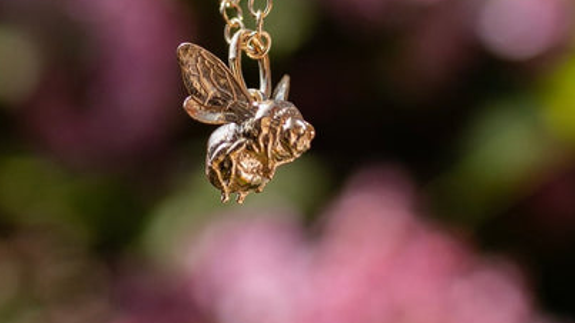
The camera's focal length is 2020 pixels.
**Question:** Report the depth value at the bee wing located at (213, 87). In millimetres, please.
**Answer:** 156mm

